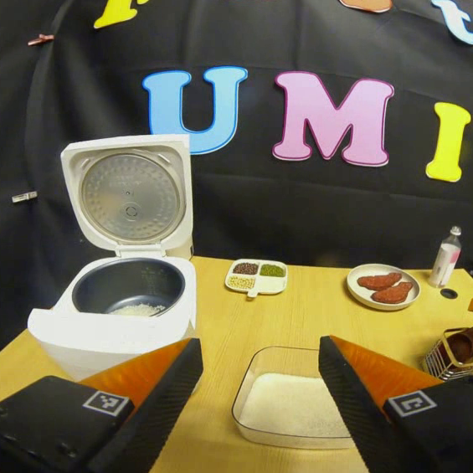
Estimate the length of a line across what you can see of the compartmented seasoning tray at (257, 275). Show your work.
Real span ≈ 16.3 cm
Edges: (226, 275), (287, 281)
Span in pixels = √((287 − 226)² + (281 − 275)²) = 61 px
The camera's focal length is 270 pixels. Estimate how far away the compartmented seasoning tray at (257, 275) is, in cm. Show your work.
Distance from the camera = focal length × real span / span in pixels = 270 × 16.3 / 61 = 72.1 cm
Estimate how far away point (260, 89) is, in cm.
68.9
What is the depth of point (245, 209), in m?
0.834
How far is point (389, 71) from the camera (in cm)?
61.2
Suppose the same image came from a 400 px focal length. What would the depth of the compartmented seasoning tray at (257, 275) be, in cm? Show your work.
Distance from the camera = focal length × real span / span in pixels = 400 × 16.3 / 61 = 106.9 cm
